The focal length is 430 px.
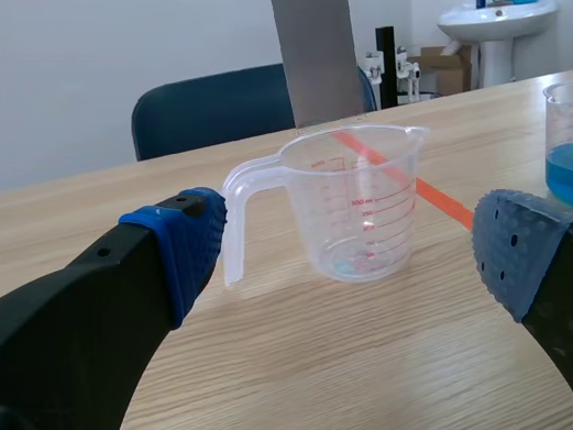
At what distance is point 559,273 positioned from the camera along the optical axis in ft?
0.298

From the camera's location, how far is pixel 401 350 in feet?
0.751

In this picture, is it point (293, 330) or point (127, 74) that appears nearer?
point (293, 330)

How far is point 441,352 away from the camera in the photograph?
22.3cm

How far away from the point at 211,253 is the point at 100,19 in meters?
1.735

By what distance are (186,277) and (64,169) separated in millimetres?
1814

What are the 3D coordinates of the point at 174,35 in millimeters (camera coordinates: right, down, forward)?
(-432, -693, 1685)

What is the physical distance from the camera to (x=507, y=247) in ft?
0.360

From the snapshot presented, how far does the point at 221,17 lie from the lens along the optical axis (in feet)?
5.650

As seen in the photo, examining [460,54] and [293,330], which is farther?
[460,54]

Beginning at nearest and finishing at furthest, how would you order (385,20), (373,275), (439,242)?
1. (373,275)
2. (439,242)
3. (385,20)

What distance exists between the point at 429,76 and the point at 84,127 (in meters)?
1.748

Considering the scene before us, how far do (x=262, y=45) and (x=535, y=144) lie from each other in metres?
1.550

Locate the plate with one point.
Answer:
[310, 32]

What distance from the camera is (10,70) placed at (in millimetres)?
1531

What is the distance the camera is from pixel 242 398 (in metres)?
0.218

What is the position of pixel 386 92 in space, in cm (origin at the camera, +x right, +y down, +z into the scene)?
(45.8, -55.9, 195.5)

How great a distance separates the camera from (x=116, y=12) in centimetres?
158.1
